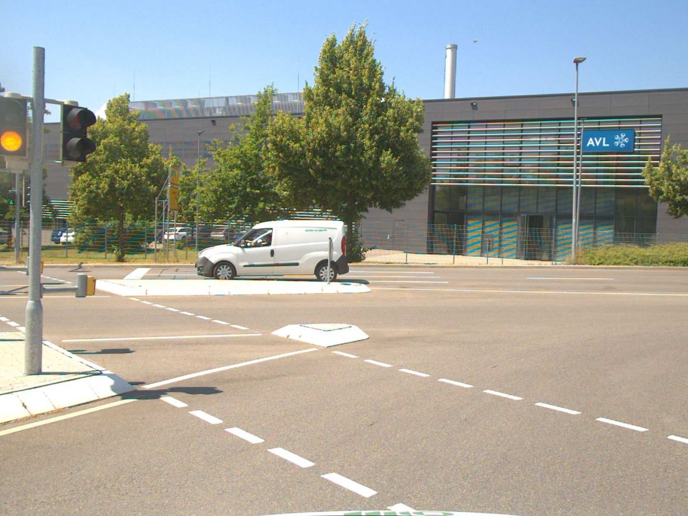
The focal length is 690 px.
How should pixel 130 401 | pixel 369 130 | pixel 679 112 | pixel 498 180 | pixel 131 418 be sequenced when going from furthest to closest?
1. pixel 498 180
2. pixel 679 112
3. pixel 369 130
4. pixel 130 401
5. pixel 131 418

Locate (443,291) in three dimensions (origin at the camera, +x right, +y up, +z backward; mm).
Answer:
(2852, -908, -19817)

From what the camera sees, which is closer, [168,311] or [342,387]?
[342,387]

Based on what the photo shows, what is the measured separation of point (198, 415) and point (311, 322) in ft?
22.0

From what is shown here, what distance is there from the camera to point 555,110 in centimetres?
5016

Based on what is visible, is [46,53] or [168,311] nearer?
[46,53]

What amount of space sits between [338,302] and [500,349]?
6.63 metres

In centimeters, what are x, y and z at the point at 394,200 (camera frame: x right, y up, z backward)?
(232, 253, -3217)

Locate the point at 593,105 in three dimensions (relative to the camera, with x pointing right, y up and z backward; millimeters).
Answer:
(17774, 10309, -48915)

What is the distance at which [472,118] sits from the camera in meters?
53.2

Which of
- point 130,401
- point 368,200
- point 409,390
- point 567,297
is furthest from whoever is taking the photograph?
point 368,200

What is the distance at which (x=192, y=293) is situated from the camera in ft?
56.9

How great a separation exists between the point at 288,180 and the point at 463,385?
2526cm

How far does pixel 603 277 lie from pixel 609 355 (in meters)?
14.5

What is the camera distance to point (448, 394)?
756 cm

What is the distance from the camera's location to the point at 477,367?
911 centimetres

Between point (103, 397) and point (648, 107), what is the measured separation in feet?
157

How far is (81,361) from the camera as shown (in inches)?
315

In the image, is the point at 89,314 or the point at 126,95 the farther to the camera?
the point at 126,95

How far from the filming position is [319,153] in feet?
95.2

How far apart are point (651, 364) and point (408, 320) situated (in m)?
5.07

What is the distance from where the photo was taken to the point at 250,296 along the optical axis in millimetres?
17720

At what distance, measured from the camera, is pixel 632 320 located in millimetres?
14360
